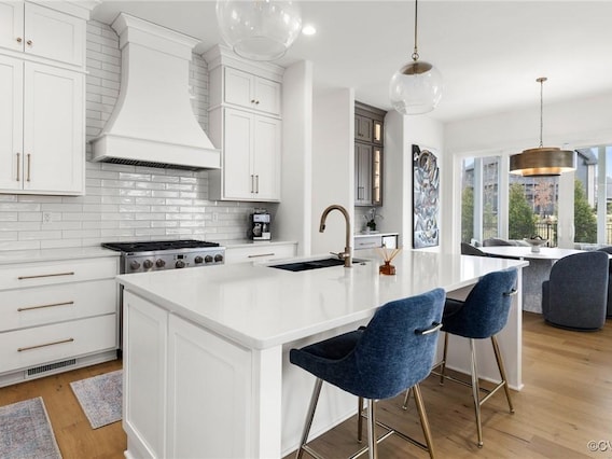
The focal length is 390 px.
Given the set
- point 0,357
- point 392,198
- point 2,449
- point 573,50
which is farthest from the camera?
point 392,198

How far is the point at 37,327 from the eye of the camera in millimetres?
2723

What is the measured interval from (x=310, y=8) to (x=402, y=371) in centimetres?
289

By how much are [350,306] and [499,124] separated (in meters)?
6.04

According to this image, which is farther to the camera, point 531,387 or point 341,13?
point 341,13

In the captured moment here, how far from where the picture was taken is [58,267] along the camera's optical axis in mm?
2768

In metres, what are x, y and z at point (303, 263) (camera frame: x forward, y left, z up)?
(2.50, 0.02, -0.22)

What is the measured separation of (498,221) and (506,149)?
3.89 ft

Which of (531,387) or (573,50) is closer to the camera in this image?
(531,387)

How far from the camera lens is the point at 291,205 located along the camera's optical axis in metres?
4.29

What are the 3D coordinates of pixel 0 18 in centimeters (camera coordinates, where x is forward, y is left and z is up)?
(272, 213, 147)

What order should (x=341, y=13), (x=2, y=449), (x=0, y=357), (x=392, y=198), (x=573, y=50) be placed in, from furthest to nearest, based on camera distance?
1. (x=392, y=198)
2. (x=573, y=50)
3. (x=341, y=13)
4. (x=0, y=357)
5. (x=2, y=449)

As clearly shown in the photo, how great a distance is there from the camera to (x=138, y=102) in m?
3.32

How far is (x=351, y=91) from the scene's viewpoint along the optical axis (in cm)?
502

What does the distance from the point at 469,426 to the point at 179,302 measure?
1796mm

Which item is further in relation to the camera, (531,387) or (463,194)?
(463,194)

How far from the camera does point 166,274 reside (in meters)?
1.92

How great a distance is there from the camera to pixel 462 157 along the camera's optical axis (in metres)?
6.86

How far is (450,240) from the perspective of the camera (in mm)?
6877

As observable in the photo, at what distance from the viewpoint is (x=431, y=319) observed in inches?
55.1

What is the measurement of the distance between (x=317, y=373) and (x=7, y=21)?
322 centimetres

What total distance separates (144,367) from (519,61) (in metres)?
4.58

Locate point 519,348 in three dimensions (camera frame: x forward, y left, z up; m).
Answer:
(2.60, -1.45, -0.81)
